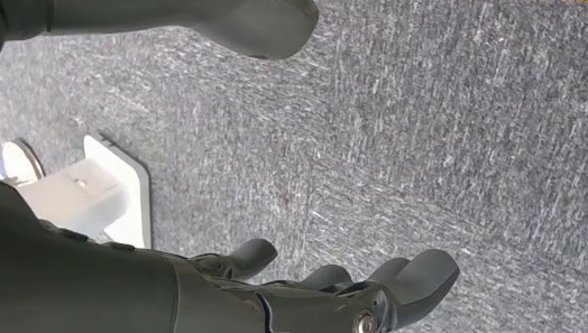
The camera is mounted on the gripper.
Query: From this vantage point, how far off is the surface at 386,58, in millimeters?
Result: 528
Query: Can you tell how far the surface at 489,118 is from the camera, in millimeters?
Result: 476
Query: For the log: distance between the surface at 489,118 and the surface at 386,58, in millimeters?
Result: 125
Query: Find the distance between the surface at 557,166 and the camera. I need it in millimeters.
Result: 449
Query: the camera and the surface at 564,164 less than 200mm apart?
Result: nope
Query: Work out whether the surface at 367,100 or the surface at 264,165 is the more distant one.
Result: surface at 264,165
